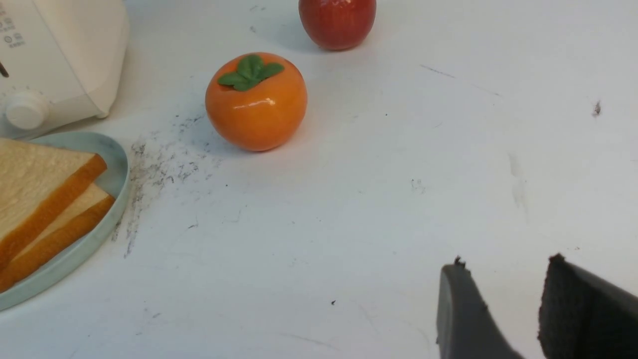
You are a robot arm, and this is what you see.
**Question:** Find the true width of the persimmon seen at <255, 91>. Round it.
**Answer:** about 8cm

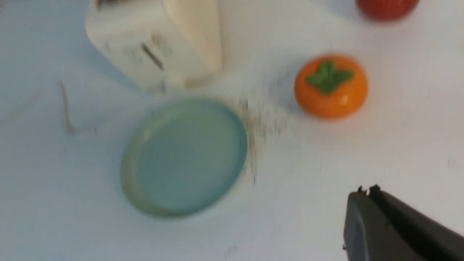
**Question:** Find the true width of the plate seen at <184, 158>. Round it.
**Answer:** about 18cm

